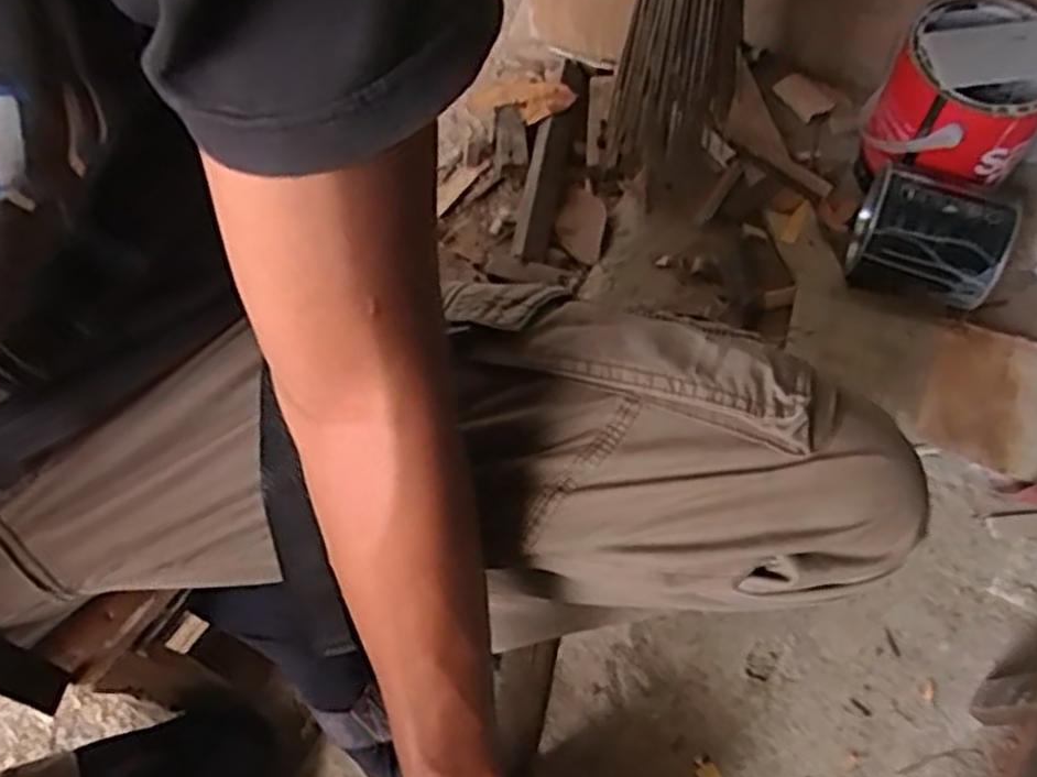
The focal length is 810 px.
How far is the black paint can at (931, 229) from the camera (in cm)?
76.5
